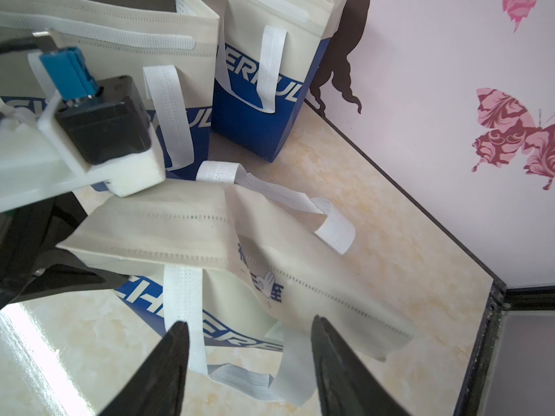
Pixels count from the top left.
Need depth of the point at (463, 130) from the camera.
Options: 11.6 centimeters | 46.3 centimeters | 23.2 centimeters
46.3 centimeters
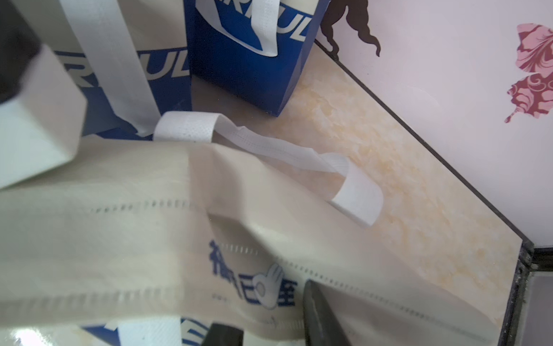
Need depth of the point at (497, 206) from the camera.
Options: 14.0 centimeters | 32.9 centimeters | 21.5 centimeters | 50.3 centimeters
50.3 centimeters
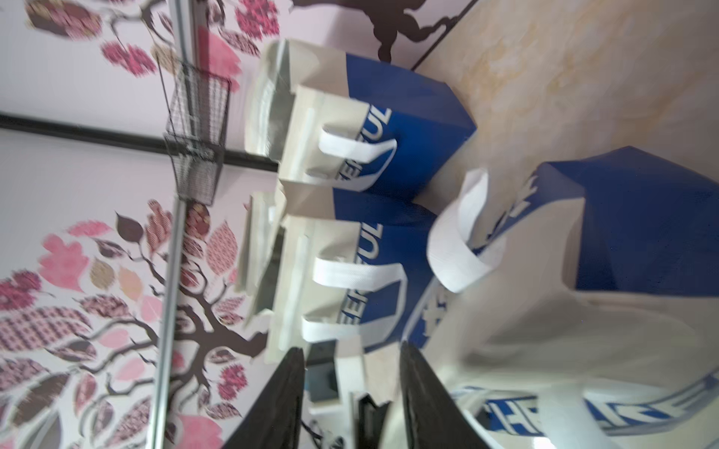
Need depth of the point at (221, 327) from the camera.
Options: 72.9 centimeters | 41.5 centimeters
72.9 centimeters
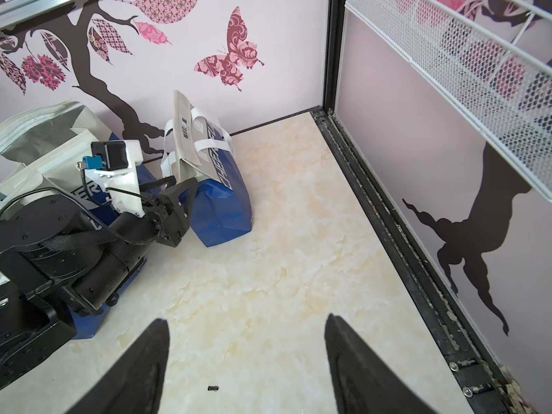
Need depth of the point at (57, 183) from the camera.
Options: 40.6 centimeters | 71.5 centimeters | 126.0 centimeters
40.6 centimeters
